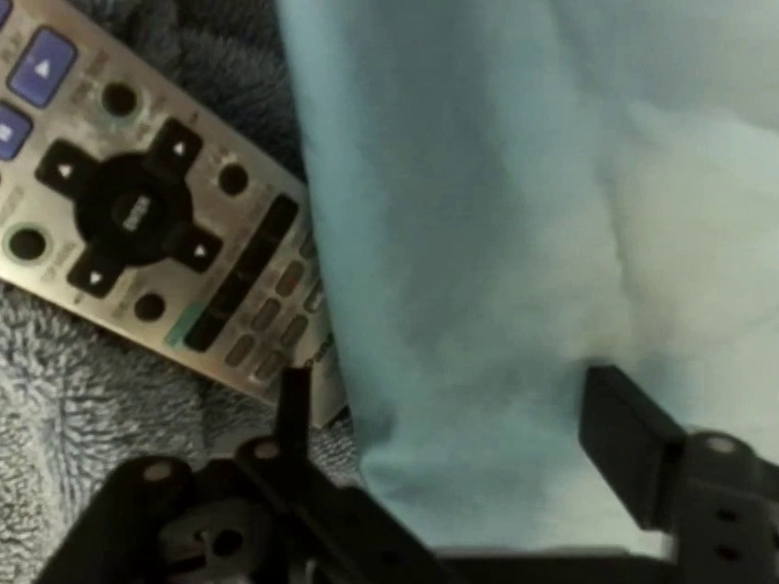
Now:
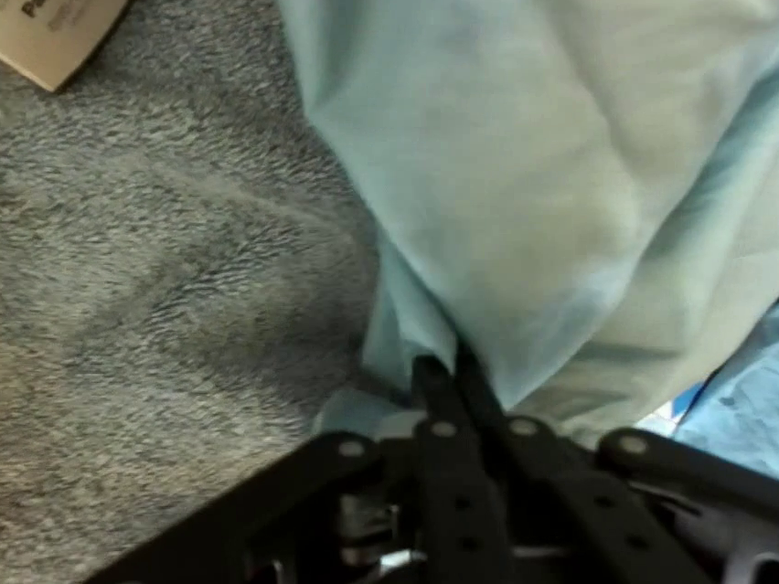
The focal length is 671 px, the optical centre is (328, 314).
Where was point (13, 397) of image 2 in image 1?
out of view
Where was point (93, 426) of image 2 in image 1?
out of view
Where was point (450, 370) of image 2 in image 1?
on the gripper
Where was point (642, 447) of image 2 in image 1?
on the gripper
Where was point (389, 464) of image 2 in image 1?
on the gripper
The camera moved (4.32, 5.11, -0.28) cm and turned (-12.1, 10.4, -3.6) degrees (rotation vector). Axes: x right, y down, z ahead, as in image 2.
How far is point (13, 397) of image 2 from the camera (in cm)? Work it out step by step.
Match in image 1: out of view, so can't triangulate
Depth by eye ≈ 21.6 cm
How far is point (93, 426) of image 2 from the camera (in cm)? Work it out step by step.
Match in image 1: out of view, so can't triangulate
Depth by eye ≈ 22.0 cm
